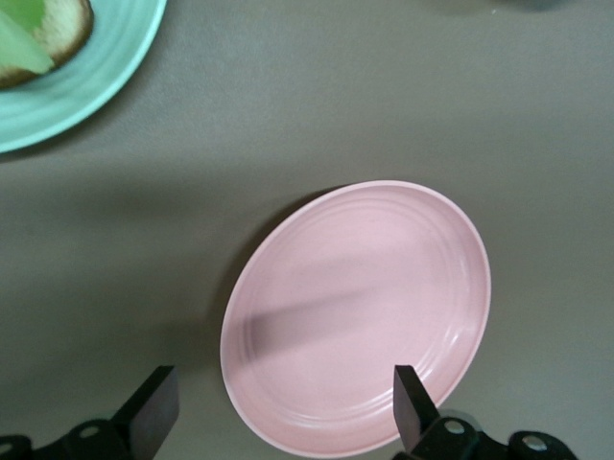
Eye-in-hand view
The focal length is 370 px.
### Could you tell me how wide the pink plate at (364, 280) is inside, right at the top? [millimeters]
Roughly 189 millimetres

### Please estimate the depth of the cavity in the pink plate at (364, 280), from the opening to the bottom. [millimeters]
Roughly 24 millimetres

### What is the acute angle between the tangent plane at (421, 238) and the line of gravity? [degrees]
Roughly 71°

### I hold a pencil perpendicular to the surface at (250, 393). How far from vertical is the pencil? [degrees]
Roughly 43°

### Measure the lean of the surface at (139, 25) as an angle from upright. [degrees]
Roughly 40°

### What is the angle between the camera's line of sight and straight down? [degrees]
Roughly 24°

